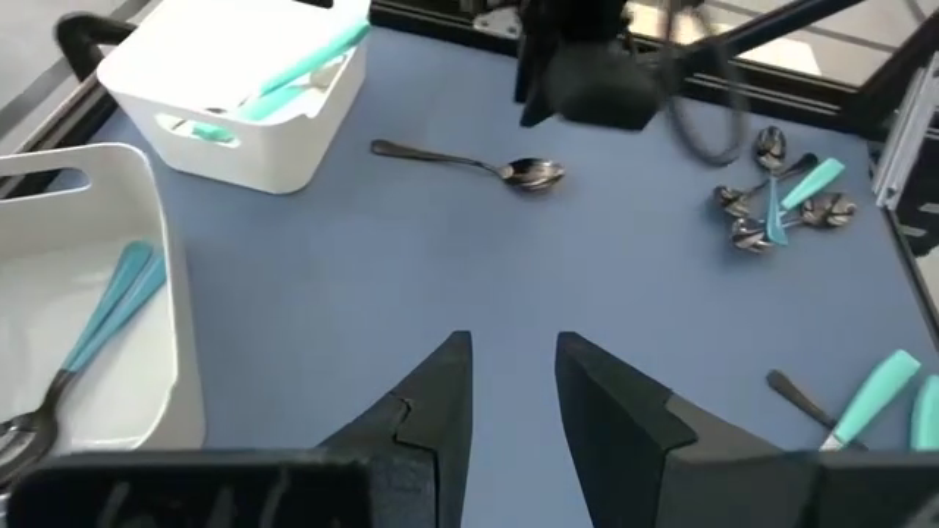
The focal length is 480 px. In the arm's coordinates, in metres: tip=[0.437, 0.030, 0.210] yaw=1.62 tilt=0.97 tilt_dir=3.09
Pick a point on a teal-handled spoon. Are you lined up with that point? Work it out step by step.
Teal-handled spoon: at (31, 434)
Going straight down, the gripper lands at: (441, 504)
Offset right in the image ≈ -0.227 m
Offset up in the image ≈ 0.026 m
Image right, in the arm's axes = (cos(yaw), sin(yaw)) = (cos(1.62), sin(1.62)) = (-0.049, 0.999)
Image up, in the arm's axes = (-sin(yaw), cos(yaw)) = (-0.999, -0.049)
Move = offset right × image right + offset up × image up = -0.227 × (-0.049, 0.999) + 0.026 × (-0.999, -0.049) = (-0.015, -0.228) m
New position = tip + move = (0.437, 0.030) + (-0.015, -0.228) = (0.422, -0.198) m
Length of the move = √((-0.015)² + (-0.228)²) = 0.228 m
Lined up (within 0.02 m)? 0.228 ≥ 0.02, so no
